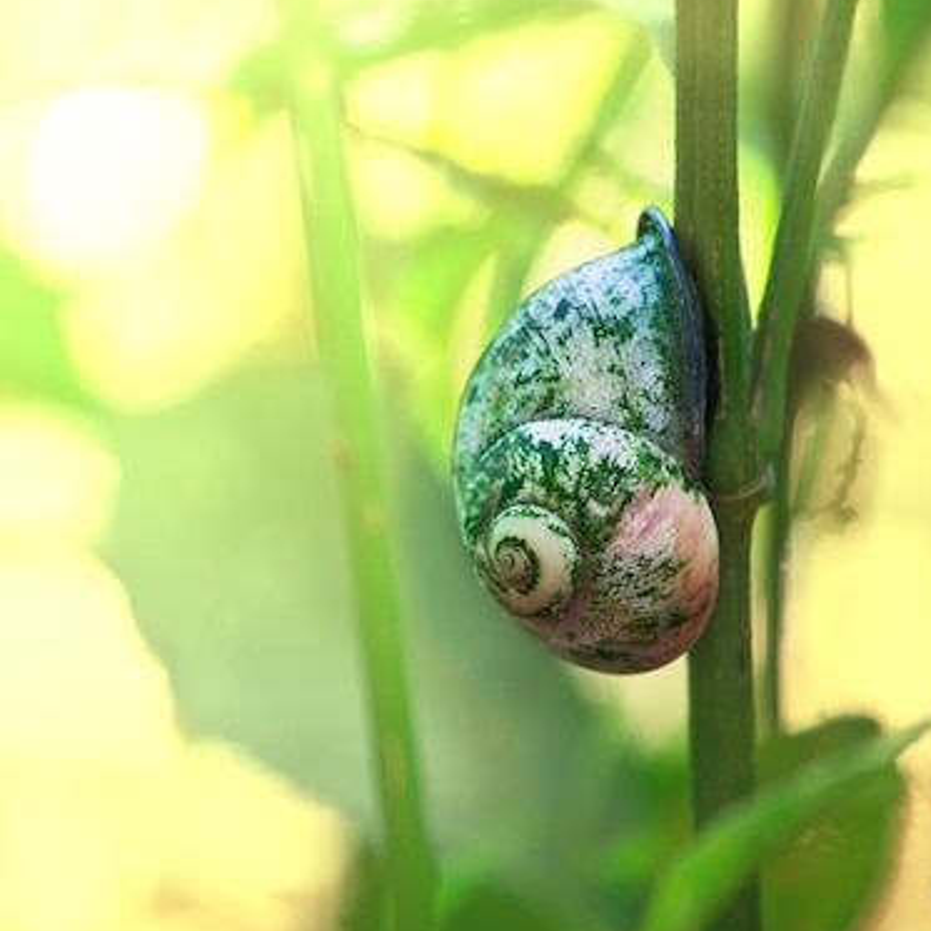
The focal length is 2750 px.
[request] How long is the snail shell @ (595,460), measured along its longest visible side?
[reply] Around 1.6 inches
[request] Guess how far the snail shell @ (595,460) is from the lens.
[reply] Around 9.9 inches
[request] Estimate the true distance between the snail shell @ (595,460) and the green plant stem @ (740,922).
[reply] Around 1.7 inches
